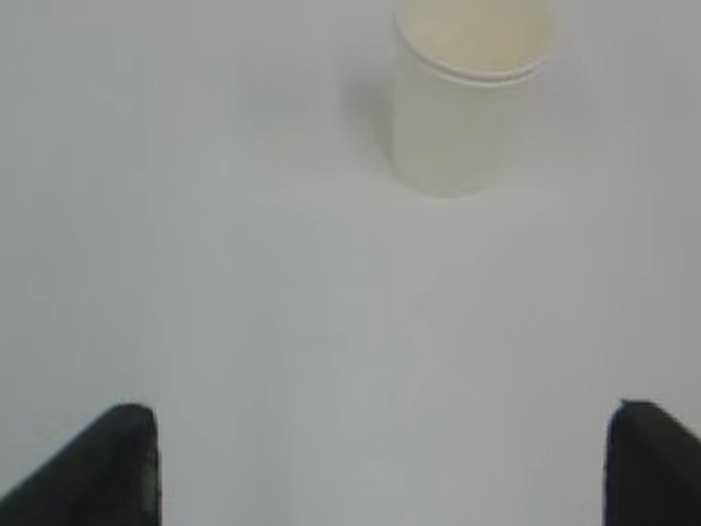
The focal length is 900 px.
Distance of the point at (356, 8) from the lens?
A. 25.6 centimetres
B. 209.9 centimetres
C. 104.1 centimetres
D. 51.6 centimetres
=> D. 51.6 centimetres
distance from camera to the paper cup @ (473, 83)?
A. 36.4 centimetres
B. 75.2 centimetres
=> A. 36.4 centimetres
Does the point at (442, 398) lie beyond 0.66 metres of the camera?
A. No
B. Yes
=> A. No
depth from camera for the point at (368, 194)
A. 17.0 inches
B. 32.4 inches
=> A. 17.0 inches
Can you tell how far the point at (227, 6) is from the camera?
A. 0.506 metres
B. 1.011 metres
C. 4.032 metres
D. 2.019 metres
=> A. 0.506 metres
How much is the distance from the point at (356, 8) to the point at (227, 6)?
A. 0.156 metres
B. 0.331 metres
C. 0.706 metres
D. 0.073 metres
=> D. 0.073 metres
